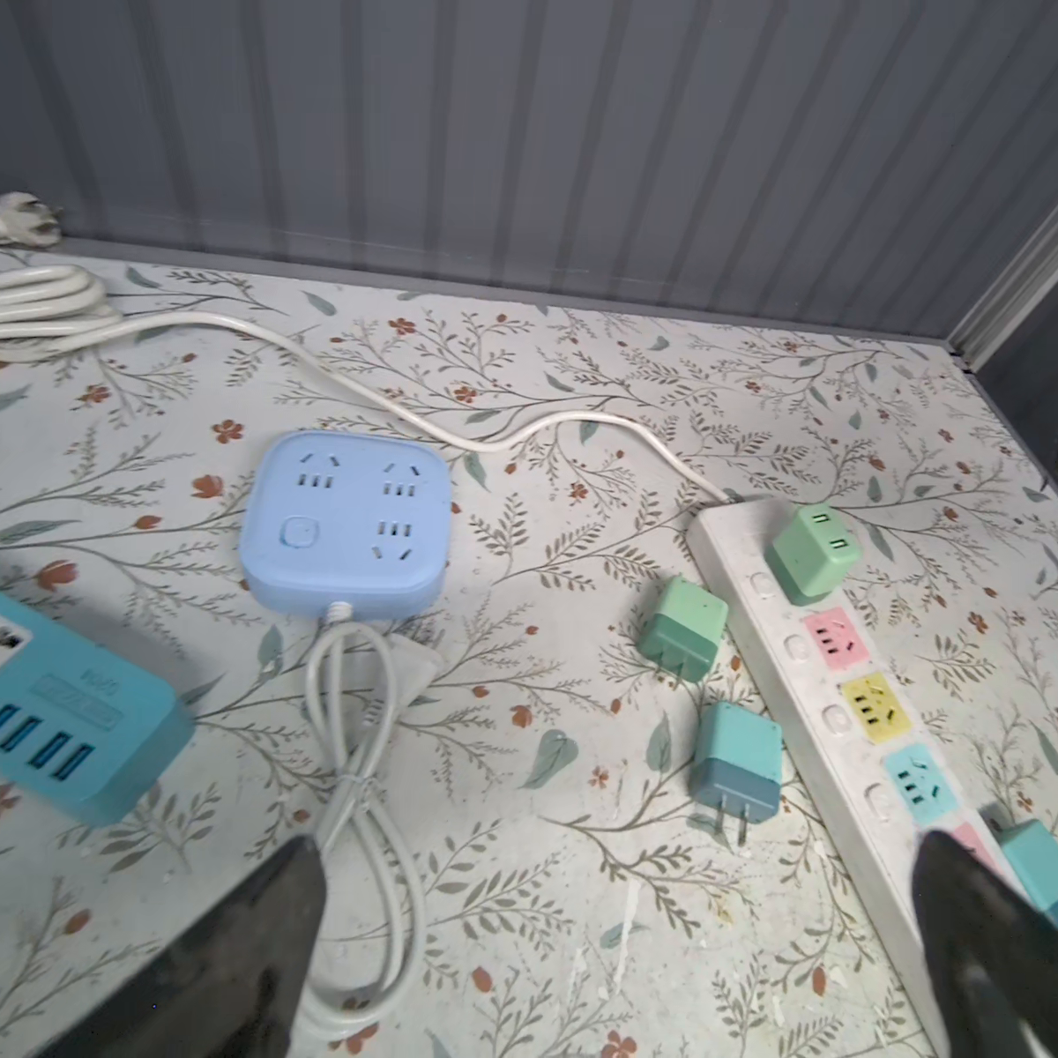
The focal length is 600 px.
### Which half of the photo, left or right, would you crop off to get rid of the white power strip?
right

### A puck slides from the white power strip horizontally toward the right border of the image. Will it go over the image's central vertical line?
no

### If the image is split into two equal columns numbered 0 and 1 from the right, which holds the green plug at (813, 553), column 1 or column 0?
column 0

